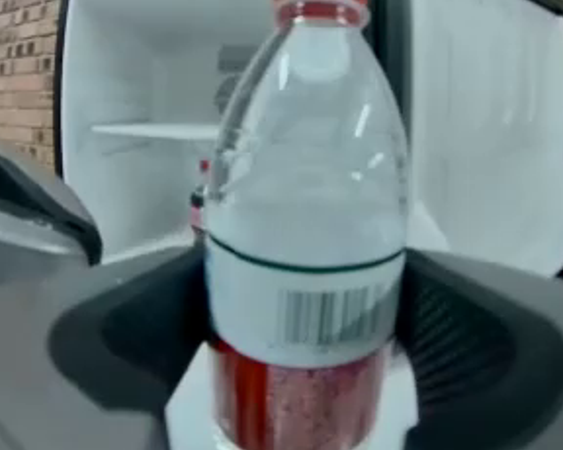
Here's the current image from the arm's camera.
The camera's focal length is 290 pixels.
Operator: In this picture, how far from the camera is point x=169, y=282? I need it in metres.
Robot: 0.077 metres.
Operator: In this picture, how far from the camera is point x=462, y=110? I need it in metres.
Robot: 0.251 metres.
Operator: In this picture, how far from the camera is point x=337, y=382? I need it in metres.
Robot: 0.083 metres.
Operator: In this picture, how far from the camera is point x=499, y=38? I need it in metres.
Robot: 0.239 metres.
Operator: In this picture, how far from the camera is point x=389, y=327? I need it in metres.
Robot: 0.088 metres.
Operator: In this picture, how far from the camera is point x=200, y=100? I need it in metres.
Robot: 0.493 metres.
